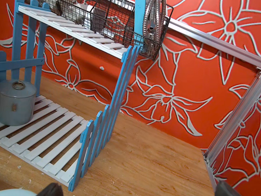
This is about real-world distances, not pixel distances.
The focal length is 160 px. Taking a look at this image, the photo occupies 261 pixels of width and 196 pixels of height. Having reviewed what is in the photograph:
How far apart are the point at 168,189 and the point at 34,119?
1.398 feet

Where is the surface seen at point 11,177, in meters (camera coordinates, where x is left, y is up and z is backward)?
(0.242, -0.150, -0.332)

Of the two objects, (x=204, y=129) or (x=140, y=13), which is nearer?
(x=140, y=13)

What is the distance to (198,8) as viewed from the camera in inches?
21.57

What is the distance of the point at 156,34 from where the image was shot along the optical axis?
1.419 ft

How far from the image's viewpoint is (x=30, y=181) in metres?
0.339

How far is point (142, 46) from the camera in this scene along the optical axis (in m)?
0.481

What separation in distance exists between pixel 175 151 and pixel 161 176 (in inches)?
6.21

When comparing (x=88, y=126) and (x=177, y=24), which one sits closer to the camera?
(x=88, y=126)

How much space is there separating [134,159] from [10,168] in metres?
0.307

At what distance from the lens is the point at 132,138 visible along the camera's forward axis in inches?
22.80

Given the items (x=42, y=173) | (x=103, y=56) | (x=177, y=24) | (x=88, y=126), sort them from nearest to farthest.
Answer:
(x=88, y=126) → (x=42, y=173) → (x=177, y=24) → (x=103, y=56)

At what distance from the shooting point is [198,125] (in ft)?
2.229

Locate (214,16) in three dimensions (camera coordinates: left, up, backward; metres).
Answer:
(-0.295, 0.263, -0.544)

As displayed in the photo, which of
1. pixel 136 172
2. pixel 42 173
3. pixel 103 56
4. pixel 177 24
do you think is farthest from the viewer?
pixel 103 56

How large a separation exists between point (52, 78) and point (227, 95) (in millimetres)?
776

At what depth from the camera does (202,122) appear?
2.202 feet

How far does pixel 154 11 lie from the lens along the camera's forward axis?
41.8 centimetres

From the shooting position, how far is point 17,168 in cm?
35.3

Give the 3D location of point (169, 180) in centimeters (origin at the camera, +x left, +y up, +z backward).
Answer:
(-11.8, -23.1, -47.0)

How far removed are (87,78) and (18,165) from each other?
438mm

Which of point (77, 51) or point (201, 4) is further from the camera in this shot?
point (77, 51)

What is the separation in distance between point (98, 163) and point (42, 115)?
0.225 m
